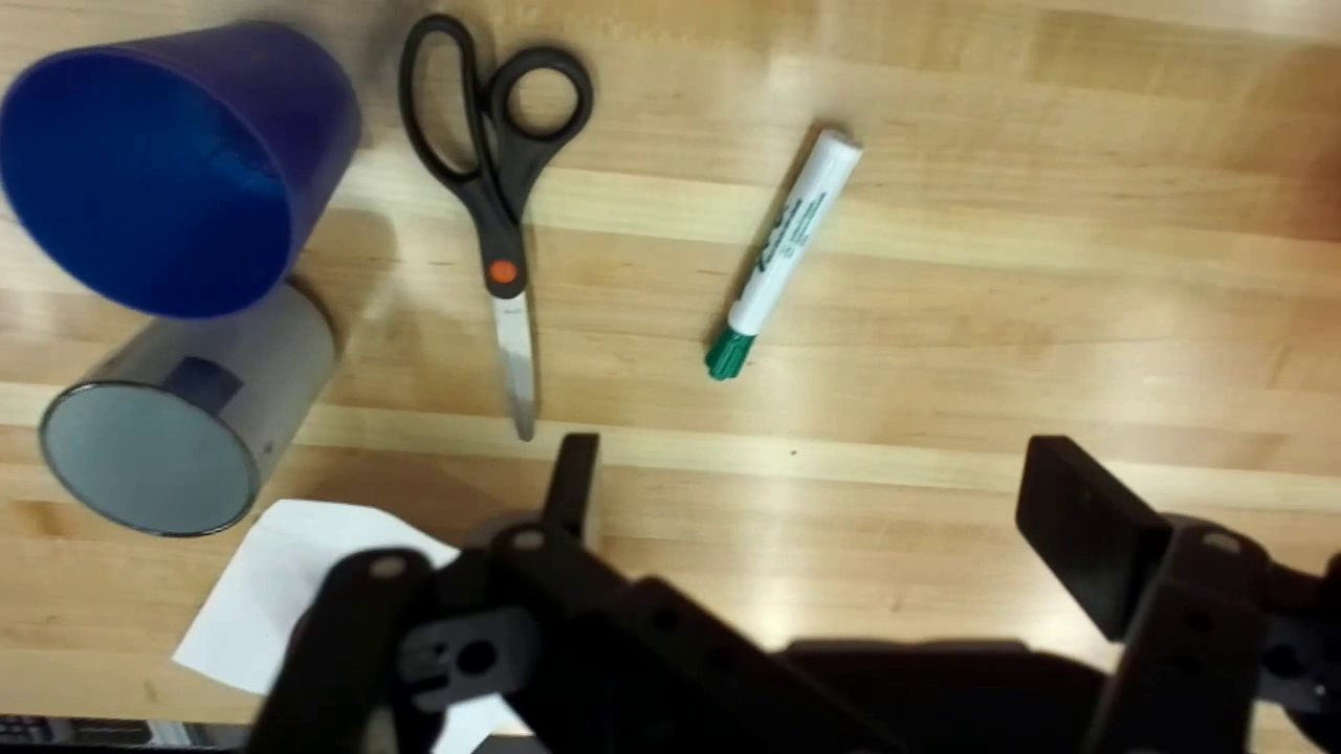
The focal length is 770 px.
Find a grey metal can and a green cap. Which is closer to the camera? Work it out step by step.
Grey metal can: pixel (152, 457), depth ≈ 27.7 cm
Green cap: pixel (729, 355), depth ≈ 35.1 cm
Comparison: 27.7 < 35.1
Closer: grey metal can
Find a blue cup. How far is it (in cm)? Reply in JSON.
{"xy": [304, 116], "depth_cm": 25.1}
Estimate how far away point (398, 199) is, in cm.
32.3
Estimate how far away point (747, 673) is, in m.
0.081
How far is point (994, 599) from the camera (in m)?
0.476
